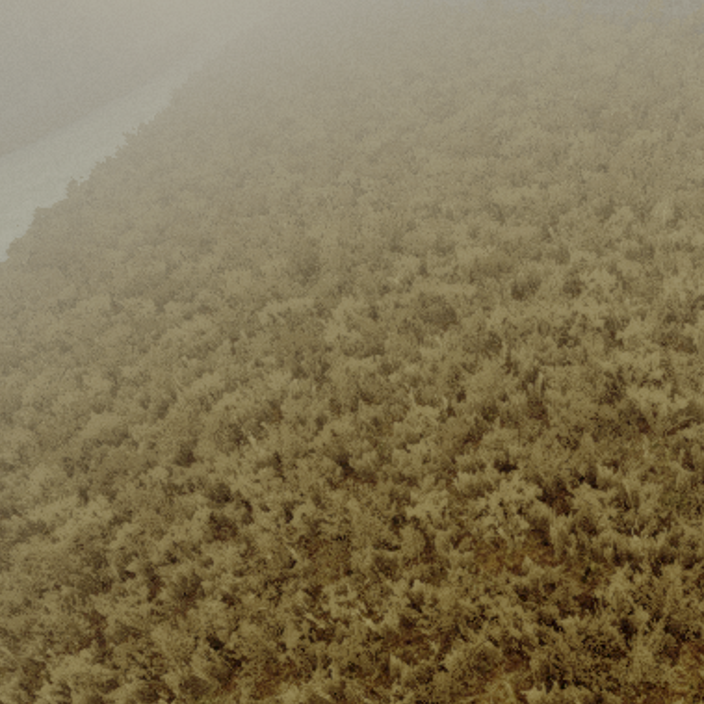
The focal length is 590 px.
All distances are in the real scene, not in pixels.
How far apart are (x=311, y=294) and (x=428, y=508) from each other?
555 centimetres

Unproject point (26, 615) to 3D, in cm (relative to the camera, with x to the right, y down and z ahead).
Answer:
(-350, 289, 657)

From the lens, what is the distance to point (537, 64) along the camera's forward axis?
1760cm

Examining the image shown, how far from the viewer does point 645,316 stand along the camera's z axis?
7673 mm

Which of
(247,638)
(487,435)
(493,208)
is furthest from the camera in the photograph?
(493,208)

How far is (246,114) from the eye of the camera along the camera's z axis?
2545cm

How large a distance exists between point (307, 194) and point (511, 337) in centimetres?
857

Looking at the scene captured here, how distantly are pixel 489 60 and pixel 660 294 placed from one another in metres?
15.8

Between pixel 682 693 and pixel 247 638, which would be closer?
pixel 682 693

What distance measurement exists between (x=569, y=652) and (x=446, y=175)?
10.8m

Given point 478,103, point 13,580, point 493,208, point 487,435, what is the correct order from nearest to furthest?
point 487,435 → point 13,580 → point 493,208 → point 478,103

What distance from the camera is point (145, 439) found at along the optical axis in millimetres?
9021

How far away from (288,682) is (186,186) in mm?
17568

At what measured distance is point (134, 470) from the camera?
8.20 meters

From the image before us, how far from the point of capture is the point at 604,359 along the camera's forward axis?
252 inches

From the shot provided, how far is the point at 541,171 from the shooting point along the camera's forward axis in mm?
12344

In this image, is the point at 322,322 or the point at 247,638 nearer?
the point at 247,638

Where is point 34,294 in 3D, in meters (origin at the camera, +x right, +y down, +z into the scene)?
(-7.69, -1.31, 15.76)

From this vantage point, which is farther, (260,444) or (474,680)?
(260,444)

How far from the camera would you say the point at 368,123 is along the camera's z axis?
1870 cm
